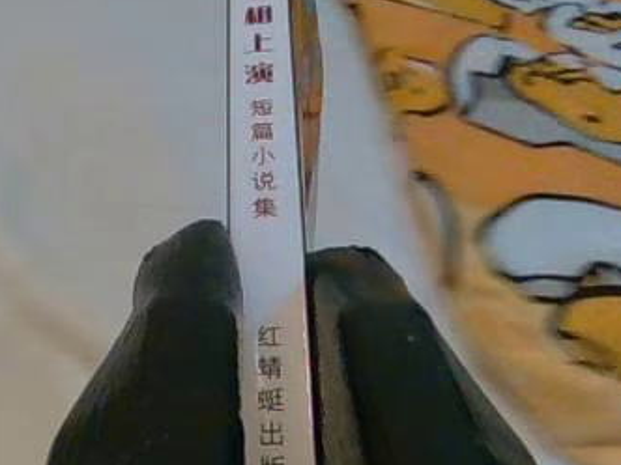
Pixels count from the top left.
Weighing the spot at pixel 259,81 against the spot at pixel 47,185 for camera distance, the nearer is the spot at pixel 259,81.
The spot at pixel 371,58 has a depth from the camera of 61.1 cm.
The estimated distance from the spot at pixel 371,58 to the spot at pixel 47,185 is 30.4 cm.
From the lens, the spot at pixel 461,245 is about 41.3 cm away.
